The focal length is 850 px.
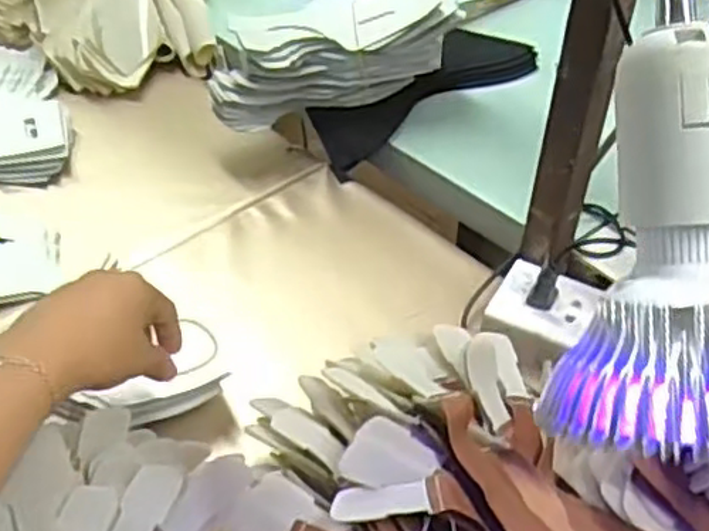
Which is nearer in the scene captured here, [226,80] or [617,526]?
[617,526]

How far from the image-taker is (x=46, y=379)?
39.1 cm

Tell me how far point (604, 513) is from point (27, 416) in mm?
339

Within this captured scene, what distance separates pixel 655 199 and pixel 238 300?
1.532 feet

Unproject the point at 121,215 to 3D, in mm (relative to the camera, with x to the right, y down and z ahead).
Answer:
(-209, -45, 762)

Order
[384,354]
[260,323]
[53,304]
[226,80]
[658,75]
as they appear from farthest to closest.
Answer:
1. [226,80]
2. [260,323]
3. [384,354]
4. [53,304]
5. [658,75]

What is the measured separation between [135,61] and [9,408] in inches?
24.05

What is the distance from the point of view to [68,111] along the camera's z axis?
2.791 ft

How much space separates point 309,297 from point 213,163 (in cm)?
20.6

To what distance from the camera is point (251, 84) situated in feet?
2.58

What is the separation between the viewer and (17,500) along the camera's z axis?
0.43m

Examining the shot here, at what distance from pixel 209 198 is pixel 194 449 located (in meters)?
0.35

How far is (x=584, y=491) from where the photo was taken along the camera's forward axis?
534 mm

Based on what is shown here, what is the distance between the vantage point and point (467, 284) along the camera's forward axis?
27.03 inches

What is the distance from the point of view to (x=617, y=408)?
265 millimetres

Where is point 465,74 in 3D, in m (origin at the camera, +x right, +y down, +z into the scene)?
(0.111, -0.190, 0.853)

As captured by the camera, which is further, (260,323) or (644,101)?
(260,323)

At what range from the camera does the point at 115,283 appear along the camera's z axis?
1.564ft

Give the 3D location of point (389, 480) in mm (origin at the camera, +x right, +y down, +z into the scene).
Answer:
(20, 121, 480)

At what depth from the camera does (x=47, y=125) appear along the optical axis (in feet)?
2.75

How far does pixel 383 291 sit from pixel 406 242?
6.7 cm

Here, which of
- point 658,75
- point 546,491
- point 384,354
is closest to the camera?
point 658,75

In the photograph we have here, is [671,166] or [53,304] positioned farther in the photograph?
[53,304]
